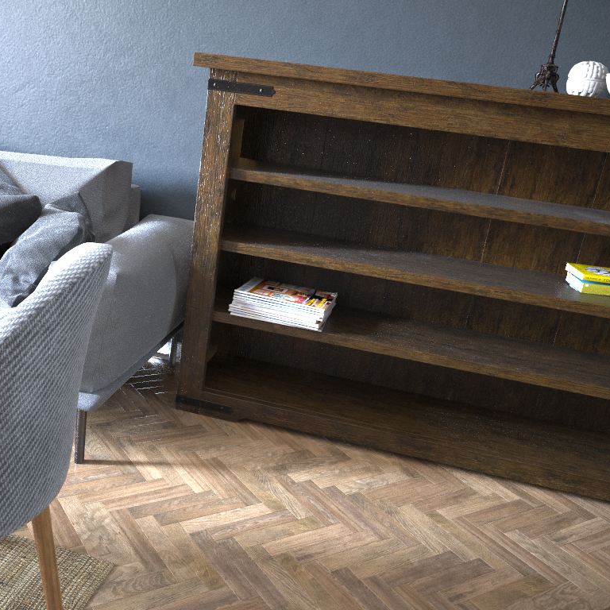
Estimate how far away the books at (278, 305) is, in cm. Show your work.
Opposite edges: (233, 300), (335, 303)
Actual size ≈ 34.5 cm
Size in pixels = √((335 - 233)² + (303 - 300)²) = 102 px
Focal length ≈ 700 px
Distance = focal length · actual size / size in pixels = 700 · 34.5 / 102 = 236.8 cm
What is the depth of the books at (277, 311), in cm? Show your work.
Opposite edges: (228, 306), (317, 315)
Actual size ≈ 30.4 cm
Size in pixels = √((317 - 228)² + (315 - 306)²) = 89 px
Distance = focal length · actual size / size in pixels = 700 · 30.4 / 89 = 239.1 cm
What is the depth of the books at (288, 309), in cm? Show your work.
Opposite edges: (229, 308), (331, 311)
Actual size ≈ 34.7 cm
Size in pixels = √((331 - 229)² + (311 - 308)²) = 102 px
Distance = focal length · actual size / size in pixels = 700 · 34.7 / 102 = 238.1 cm
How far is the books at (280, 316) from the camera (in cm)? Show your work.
Opposite edges: (228, 308), (320, 324)
Actual size ≈ 31.8 cm
Size in pixels = √((320 - 228)² + (324 - 308)²) = 93 px
Distance = focal length · actual size / size in pixels = 700 · 31.8 / 93 = 239.4 cm
